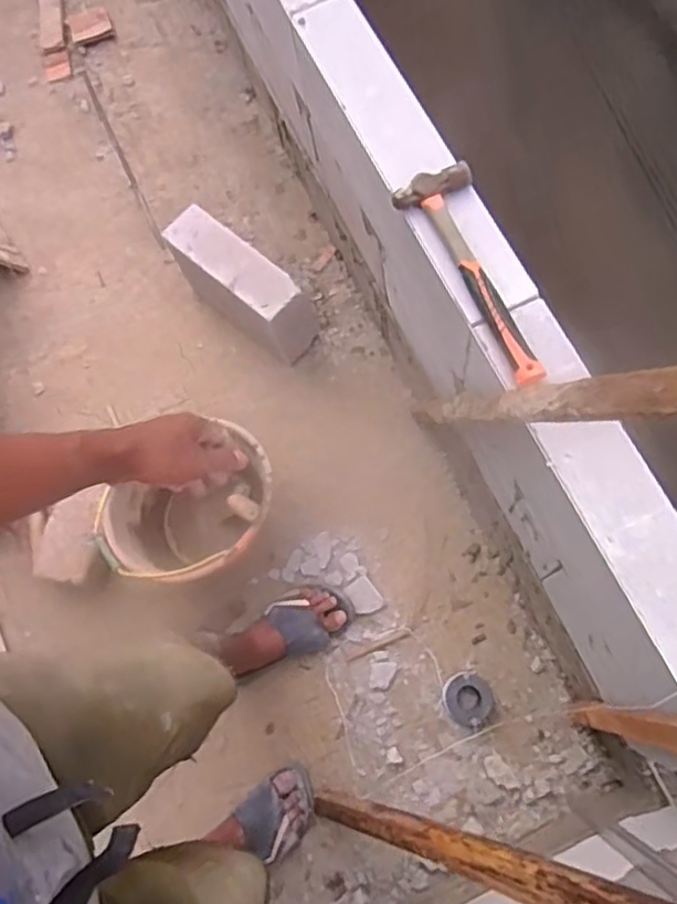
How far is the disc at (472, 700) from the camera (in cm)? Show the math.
Edges: (469, 670), (469, 729)
True span across the view ≈ 10.7 cm
Apparent span = 729 - 670 = 59 px
Focal length ≈ 700 px
Distance = focal length * true span / apparent span = 700 * 10.7 / 59 = 126.9 cm
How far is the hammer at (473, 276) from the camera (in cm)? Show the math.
Edges: (441, 169), (521, 386)
True span across the view ≈ 29.9 cm
Apparent span = sqrt((521 - 441)^2 + (386 - 169)^2) = 231 px
Distance = focal length * true span / apparent span = 700 * 29.9 / 231 = 90.6 cm
